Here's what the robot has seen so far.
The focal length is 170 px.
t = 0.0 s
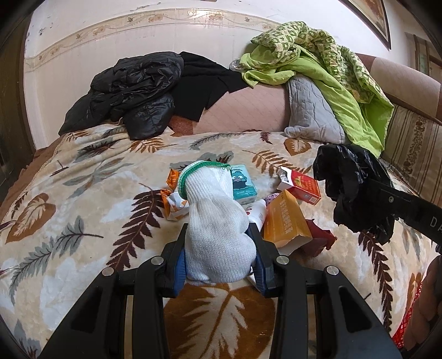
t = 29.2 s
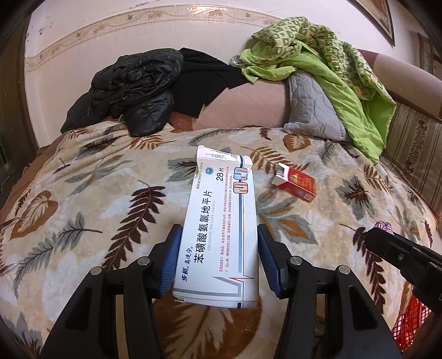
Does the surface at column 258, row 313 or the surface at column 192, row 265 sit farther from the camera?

surface at column 258, row 313

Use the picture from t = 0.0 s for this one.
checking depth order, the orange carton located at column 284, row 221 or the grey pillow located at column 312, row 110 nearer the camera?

orange carton

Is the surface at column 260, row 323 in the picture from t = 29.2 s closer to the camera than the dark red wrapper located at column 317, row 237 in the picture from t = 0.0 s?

Yes.

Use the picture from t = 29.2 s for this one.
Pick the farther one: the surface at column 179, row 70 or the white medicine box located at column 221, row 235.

surface at column 179, row 70

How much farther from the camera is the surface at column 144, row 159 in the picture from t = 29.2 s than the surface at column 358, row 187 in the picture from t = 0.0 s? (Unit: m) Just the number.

0.254

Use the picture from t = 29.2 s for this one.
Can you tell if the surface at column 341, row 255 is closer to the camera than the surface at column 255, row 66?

Yes.

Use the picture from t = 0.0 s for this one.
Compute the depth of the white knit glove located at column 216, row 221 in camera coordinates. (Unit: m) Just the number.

0.089

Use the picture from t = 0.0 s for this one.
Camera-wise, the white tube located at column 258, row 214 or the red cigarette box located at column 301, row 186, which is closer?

white tube

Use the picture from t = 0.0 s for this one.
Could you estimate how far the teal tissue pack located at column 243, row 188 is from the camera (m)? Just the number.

0.268

